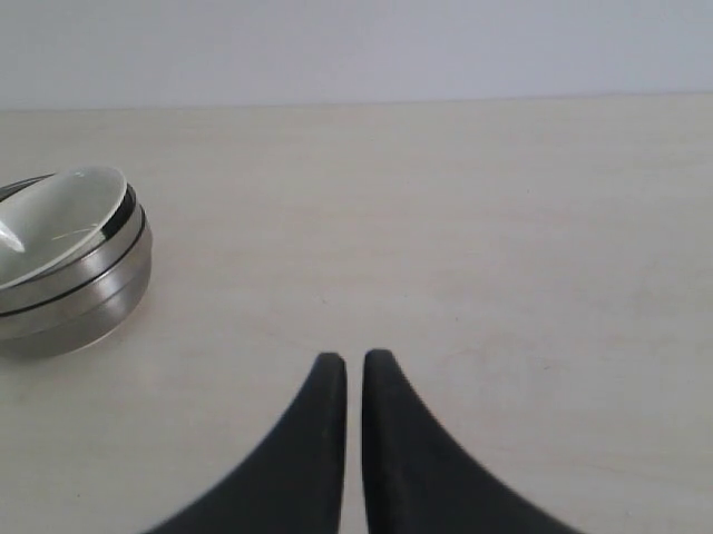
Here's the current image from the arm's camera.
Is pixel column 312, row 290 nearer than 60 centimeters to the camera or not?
yes
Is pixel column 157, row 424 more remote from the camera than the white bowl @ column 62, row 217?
no
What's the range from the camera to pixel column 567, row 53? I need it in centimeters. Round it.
60 centimeters
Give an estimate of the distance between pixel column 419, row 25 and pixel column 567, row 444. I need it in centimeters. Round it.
47 centimeters
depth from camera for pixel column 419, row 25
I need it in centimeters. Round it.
61 centimeters
